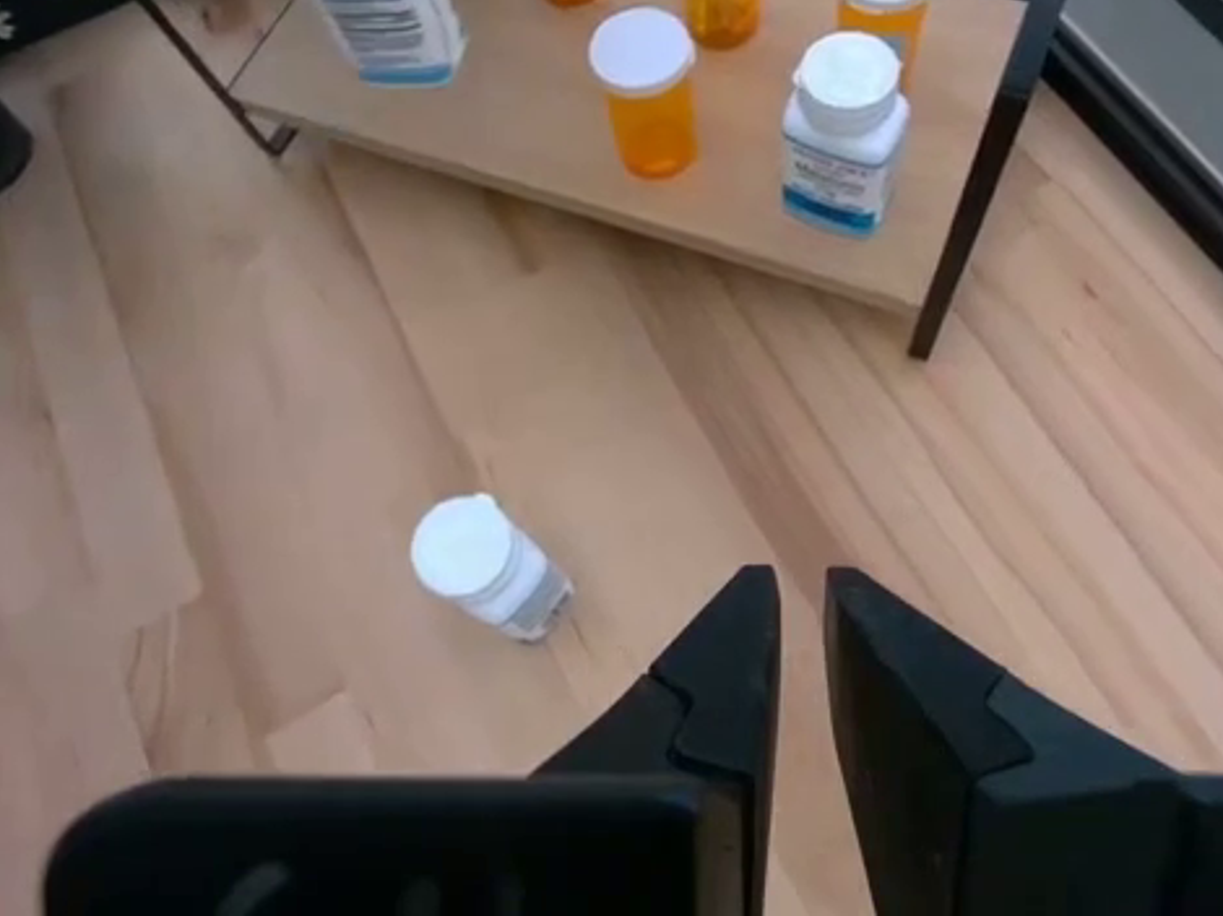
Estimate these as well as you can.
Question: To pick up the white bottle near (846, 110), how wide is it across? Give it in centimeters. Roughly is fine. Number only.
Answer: 5

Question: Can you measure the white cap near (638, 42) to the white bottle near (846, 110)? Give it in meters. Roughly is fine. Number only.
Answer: 0.10

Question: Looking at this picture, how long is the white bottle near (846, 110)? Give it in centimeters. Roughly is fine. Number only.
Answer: 8

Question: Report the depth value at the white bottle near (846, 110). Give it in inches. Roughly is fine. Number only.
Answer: 13

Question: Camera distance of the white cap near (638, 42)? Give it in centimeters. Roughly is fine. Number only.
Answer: 37

